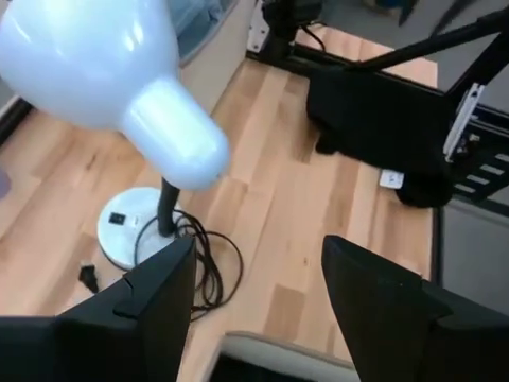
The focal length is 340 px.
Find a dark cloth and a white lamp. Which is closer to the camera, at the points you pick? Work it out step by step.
Dark cloth: pixel (381, 120), depth ≈ 66.6 cm
White lamp: pixel (87, 57), depth ≈ 20.8 cm
Comparison: 20.8 < 66.6
Closer: white lamp
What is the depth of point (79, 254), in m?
0.497
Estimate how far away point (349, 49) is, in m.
0.792
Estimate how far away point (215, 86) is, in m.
0.583
